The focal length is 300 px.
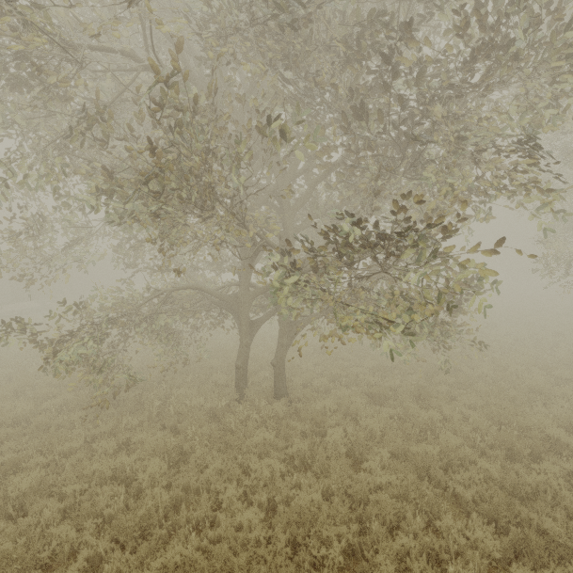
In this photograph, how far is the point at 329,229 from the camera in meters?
4.95

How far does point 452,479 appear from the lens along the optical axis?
6.53m

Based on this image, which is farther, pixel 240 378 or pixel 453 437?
pixel 240 378

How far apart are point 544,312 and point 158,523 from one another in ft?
91.2

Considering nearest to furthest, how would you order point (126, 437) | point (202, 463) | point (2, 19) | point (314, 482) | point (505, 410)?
point (2, 19)
point (314, 482)
point (202, 463)
point (126, 437)
point (505, 410)

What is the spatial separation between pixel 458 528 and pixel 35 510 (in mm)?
7856

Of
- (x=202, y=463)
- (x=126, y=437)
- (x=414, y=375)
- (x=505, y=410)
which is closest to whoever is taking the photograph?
(x=202, y=463)

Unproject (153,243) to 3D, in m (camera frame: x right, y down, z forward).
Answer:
(-2.53, -0.82, 5.73)

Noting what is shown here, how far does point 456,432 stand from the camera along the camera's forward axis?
798cm

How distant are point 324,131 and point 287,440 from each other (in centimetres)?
745

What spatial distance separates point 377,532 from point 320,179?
815cm

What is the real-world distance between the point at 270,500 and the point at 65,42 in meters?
8.98

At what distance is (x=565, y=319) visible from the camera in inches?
807

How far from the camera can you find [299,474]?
22.0 ft

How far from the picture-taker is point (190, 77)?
8132 millimetres

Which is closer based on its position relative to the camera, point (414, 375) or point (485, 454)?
point (485, 454)

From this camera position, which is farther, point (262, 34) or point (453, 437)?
point (453, 437)

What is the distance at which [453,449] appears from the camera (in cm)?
733

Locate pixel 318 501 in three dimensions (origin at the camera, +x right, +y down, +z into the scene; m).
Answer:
(0.62, 4.19, 5.86)

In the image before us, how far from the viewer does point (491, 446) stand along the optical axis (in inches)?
299

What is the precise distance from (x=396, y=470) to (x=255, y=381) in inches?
227

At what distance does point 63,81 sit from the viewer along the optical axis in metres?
4.63

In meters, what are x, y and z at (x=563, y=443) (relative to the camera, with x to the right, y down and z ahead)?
(6.78, 3.86, 7.42)
